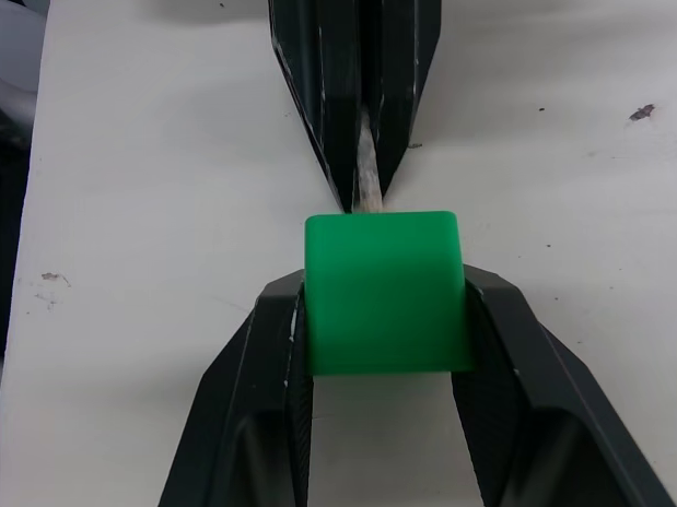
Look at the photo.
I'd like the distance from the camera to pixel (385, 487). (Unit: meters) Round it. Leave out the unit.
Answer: 0.07
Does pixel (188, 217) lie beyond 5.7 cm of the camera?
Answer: yes
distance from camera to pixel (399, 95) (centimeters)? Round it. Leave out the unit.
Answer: 8
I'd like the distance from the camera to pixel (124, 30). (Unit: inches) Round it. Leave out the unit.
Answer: 5
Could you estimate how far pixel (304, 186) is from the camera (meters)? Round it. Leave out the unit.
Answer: 0.10
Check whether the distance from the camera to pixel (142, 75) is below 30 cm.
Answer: yes
